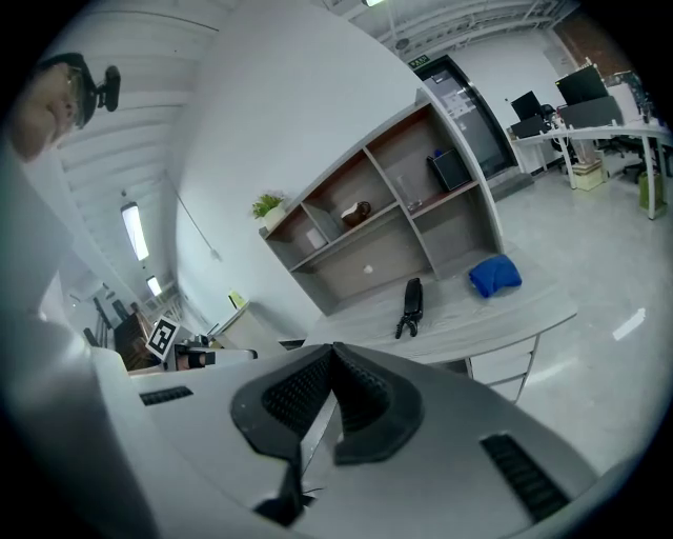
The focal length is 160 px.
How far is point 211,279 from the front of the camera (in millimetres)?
1783

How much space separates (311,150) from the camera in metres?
0.609

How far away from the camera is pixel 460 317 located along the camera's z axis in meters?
0.372

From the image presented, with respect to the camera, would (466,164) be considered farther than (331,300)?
No

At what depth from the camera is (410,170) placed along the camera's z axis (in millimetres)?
512

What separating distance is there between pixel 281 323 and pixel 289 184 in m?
1.318

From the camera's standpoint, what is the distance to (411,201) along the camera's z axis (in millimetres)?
547

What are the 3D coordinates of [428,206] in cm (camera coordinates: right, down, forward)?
(29.3, -19.3, 44.9)

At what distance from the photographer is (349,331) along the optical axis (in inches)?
25.69

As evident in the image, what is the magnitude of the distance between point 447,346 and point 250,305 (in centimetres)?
179.4

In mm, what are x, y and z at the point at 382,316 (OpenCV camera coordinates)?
(179, 195, 602)

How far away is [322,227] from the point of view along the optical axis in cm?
63.7

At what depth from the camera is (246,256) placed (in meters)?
1.202

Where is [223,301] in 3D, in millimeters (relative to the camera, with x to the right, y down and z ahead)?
(-1627, 494, 1969)

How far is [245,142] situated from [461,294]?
1252 millimetres

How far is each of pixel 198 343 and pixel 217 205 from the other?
4.175ft

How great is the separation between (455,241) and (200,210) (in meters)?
1.949

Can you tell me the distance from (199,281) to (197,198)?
162.1 centimetres

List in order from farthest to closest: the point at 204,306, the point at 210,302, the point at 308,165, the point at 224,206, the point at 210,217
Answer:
1. the point at 204,306
2. the point at 210,302
3. the point at 210,217
4. the point at 224,206
5. the point at 308,165

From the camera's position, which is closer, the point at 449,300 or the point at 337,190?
the point at 449,300

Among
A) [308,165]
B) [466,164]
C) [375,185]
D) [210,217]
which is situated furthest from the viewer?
[210,217]

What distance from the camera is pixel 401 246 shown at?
0.679 m
